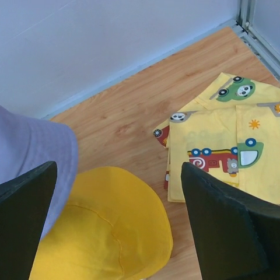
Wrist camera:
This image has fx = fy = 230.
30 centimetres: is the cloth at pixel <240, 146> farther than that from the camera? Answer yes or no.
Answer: yes
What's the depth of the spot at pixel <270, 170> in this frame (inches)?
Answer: I'd say 16.8 inches.
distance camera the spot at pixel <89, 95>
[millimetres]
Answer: The spot at pixel <89, 95> sits about 665 millimetres away.
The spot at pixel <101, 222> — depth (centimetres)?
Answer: 27.1 centimetres from the camera.
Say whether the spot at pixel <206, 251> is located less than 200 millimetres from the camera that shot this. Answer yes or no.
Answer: yes
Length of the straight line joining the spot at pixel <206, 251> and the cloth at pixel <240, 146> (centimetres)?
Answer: I'd say 38.7 centimetres.
